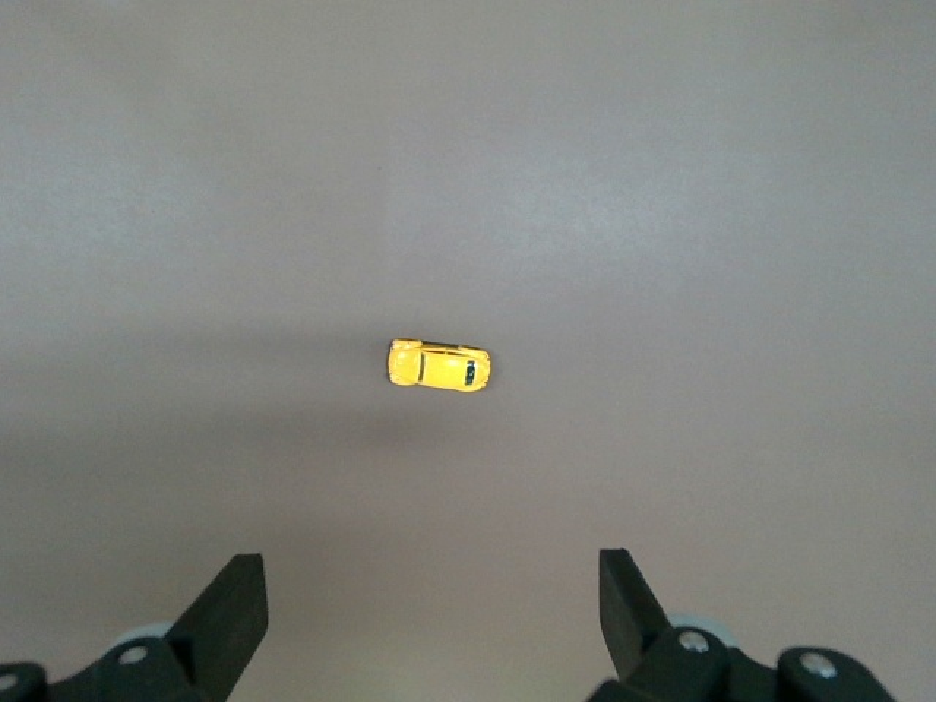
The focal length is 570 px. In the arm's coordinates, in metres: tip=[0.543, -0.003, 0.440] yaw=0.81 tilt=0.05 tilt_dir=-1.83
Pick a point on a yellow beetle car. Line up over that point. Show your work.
Yellow beetle car: pixel (430, 364)
Going straight down, the gripper lands at: (475, 354)
Error right in the image ≈ -0.045 m
Error up in the image ≈ -0.008 m
Image right, in the arm's axes = (cos(yaw), sin(yaw)) = (cos(0.81), sin(0.81)) = (0.689, 0.724)
Image up, in the arm's axes = (-sin(yaw), cos(yaw)) = (-0.724, 0.689)
Move = error right · image right + error up · image up = -0.045 · (0.689, 0.724) + (-0.008) · (-0.724, 0.689) = (-0.025, -0.038) m
Goal = tip + move = (0.543, -0.003) + (-0.025, -0.038) = (0.518, -0.041) m
Length of the move = √((-0.025)² + (-0.038)²) = 0.045 m
Lined up already (within 0.02 m)? 0.045 ≥ 0.02, so no
